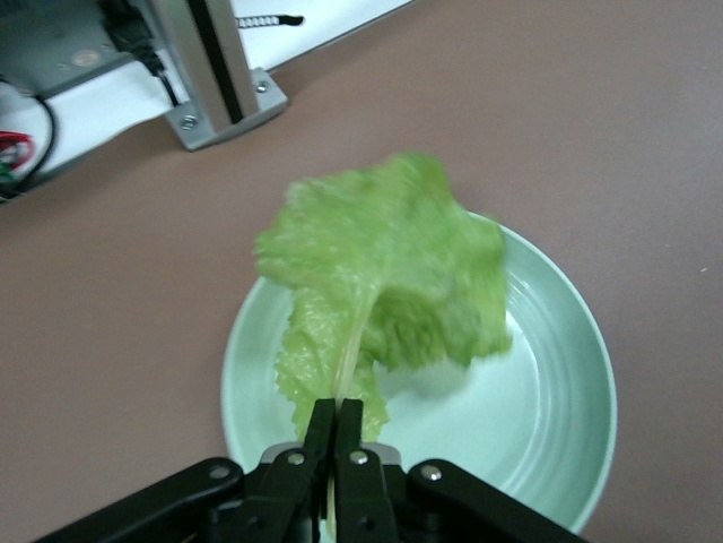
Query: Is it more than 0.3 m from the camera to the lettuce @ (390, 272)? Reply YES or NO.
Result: NO
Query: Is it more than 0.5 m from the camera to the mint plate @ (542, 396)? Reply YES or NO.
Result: NO
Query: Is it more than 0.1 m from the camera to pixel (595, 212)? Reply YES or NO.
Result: YES
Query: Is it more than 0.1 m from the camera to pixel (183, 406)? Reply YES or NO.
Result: YES
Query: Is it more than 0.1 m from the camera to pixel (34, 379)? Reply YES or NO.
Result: YES
